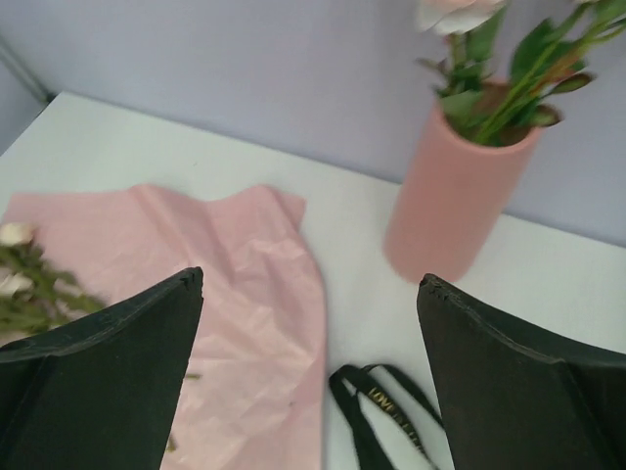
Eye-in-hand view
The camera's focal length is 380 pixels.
Distance of the spot at 77,220 from the lens? -> 62.0 centimetres
Distance of the spot at 271,396 from the lens? -> 47.4 centimetres
Distance of the spot at 152,454 from the lens? -> 10.5 centimetres
Distance of the spot at 608,111 from the lens? -> 39.3 centimetres
Distance of the spot at 158,138 from the lens? -> 69.7 centimetres
Distance of the spot at 503,361 from the lens? -> 8.1 centimetres
20 centimetres: is the spot at 354,418 farther than that from the camera? Yes or no? -> Yes
how far is the spot at 152,454 from the spot at 608,111 in real life -> 49.1 centimetres
